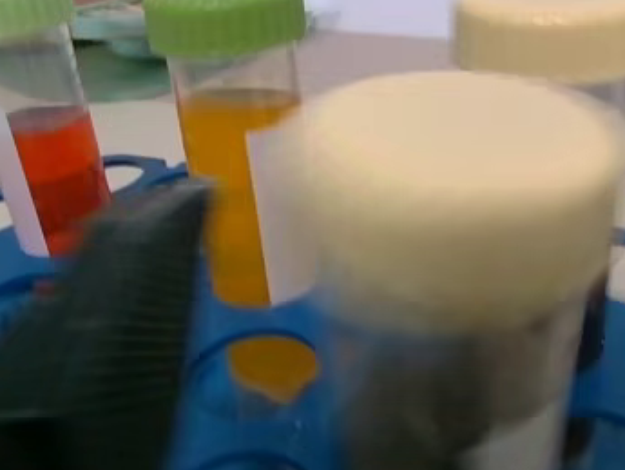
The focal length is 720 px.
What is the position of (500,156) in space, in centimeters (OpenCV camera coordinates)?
(1.8, -0.7, 6.6)

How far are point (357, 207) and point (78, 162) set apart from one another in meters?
0.155

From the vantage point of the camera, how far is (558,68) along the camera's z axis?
0.360ft

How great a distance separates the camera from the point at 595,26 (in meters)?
0.108

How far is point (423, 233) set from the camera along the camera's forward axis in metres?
0.062

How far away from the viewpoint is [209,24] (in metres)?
0.141

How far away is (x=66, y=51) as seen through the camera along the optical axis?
19.2cm

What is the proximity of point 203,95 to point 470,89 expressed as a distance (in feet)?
0.281

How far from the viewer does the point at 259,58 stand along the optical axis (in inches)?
5.88

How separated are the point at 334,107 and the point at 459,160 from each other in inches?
0.70

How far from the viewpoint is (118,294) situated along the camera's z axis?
2.68 inches

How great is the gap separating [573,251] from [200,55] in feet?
0.326

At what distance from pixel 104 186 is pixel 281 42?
8.6 cm

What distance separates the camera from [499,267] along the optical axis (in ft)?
0.208

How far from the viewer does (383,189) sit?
0.063 metres

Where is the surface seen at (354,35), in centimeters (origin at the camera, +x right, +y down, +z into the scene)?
(3.4, -16.4, 57.5)

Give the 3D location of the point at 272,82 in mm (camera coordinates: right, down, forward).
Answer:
(-9, -33, 155)
